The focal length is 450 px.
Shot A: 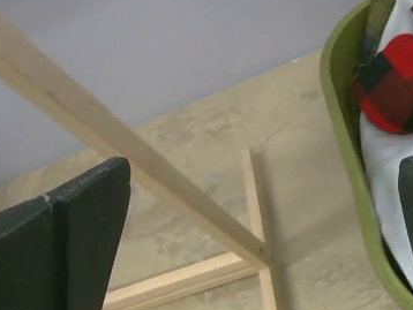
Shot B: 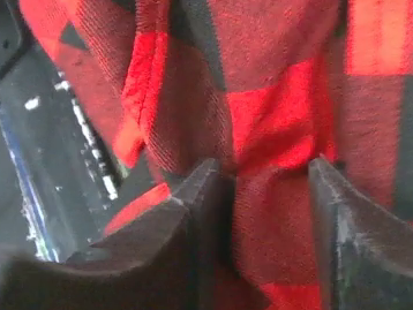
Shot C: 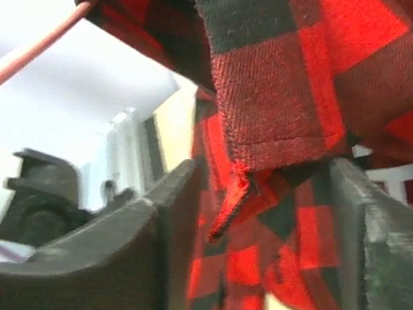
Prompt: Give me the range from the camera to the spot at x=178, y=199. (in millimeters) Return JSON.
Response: {"result_mm": 124}

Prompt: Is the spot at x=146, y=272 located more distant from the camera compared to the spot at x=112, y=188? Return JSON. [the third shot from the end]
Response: {"result": true}

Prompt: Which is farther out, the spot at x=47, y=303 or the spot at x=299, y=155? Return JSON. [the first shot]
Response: {"result": "spot at x=299, y=155"}

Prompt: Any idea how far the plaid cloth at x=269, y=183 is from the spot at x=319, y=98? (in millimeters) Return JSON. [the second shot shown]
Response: {"result_mm": 30}

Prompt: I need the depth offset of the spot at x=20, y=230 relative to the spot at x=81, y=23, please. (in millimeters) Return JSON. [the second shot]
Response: {"result_mm": 174}

